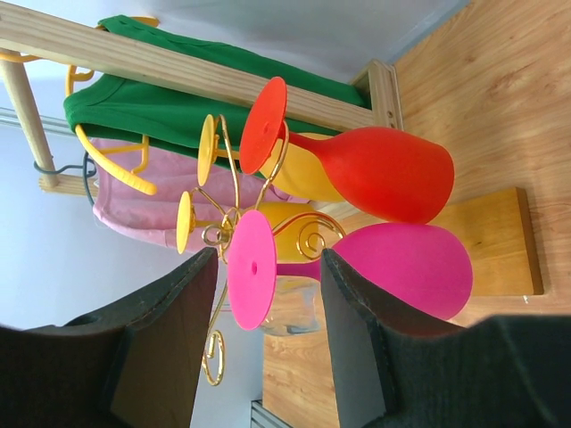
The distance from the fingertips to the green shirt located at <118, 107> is three hundred twenty-six millimetres.
